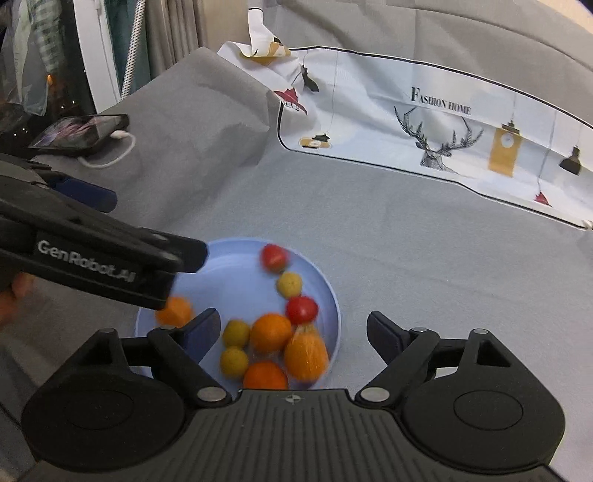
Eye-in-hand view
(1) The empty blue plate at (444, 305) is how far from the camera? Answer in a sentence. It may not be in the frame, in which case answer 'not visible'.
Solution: not visible
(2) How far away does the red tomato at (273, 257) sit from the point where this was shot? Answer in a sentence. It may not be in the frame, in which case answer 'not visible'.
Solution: The depth is 28.7 cm.
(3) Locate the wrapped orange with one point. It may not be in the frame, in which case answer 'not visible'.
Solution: (306, 351)
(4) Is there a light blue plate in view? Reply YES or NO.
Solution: YES.
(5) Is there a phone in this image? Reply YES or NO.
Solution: YES.
